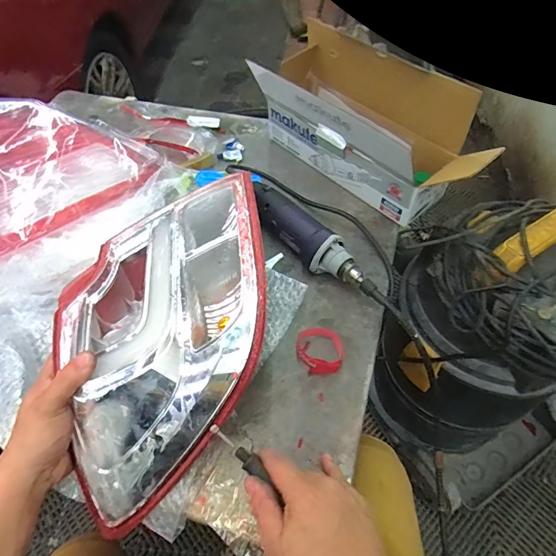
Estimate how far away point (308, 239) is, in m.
0.552
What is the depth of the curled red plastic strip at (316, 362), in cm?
49.1
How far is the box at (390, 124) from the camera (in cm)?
62.8
